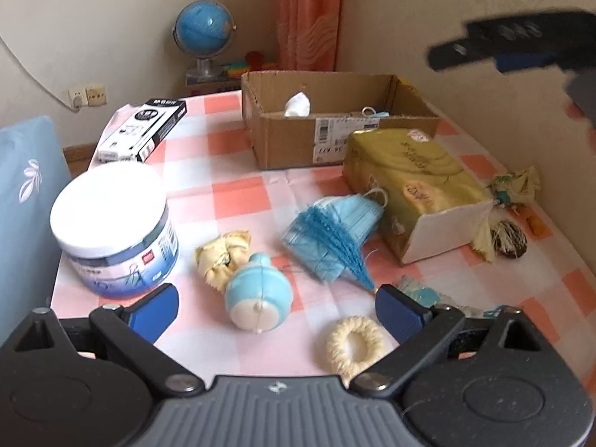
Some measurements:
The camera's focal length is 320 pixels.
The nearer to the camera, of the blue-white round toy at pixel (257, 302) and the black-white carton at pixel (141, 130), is the blue-white round toy.
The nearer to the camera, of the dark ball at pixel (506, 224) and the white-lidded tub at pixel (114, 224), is the white-lidded tub.
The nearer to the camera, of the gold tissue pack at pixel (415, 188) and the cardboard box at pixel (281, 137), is the gold tissue pack.
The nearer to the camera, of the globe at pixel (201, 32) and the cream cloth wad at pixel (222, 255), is the cream cloth wad.
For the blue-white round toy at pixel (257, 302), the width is 4.7 centimeters.
